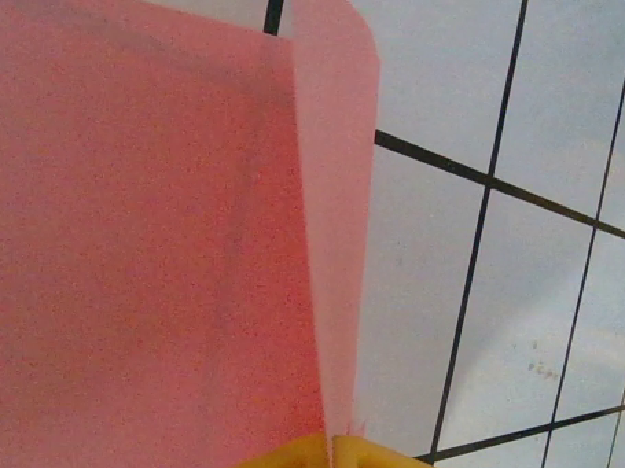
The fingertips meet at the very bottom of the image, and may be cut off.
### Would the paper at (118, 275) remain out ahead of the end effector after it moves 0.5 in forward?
Yes.

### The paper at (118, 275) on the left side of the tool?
Yes.

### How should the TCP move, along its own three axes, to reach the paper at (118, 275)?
Left by 1.6 in, up by 0.9 in, forward by 0.9 in.

